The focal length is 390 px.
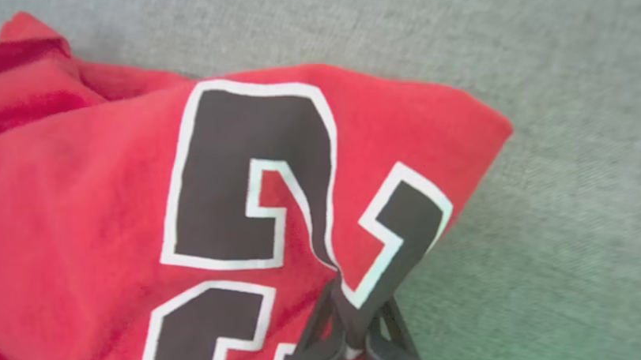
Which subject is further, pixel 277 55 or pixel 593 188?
pixel 277 55

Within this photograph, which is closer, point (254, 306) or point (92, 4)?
point (254, 306)

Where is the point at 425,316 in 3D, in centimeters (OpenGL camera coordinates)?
(3.1, -4.1, -11.1)

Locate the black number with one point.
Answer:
(241, 175)

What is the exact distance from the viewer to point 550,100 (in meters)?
0.110

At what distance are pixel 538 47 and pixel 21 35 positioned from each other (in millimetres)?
185

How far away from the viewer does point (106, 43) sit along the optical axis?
0.573 feet

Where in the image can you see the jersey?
[43, 254]

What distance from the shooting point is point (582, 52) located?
109mm

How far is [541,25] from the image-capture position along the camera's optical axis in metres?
0.115

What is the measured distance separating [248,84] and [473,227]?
2.84 inches

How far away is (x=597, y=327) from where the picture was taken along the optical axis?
0.312ft

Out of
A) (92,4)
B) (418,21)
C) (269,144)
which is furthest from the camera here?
(92,4)

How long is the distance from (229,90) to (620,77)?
10.5 centimetres

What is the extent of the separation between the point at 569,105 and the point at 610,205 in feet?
0.099

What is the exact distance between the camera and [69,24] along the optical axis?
7.32 inches

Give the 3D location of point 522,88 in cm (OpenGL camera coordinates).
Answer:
(5.9, 2.7, -11.3)

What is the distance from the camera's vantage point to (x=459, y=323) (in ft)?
0.352

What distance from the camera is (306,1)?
0.144m
